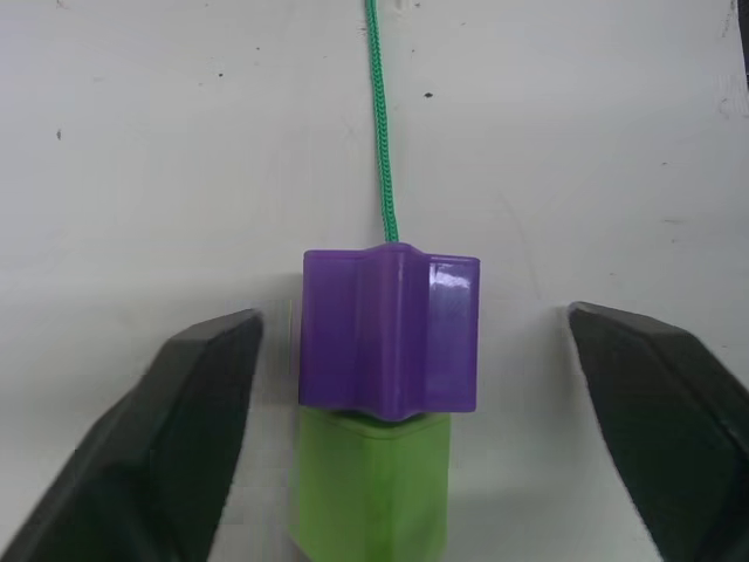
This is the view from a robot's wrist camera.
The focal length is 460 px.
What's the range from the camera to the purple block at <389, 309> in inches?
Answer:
Roughly 3.0 in
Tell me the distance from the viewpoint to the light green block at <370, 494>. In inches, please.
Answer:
Roughly 3.1 in
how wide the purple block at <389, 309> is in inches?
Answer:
Roughly 1.3 in
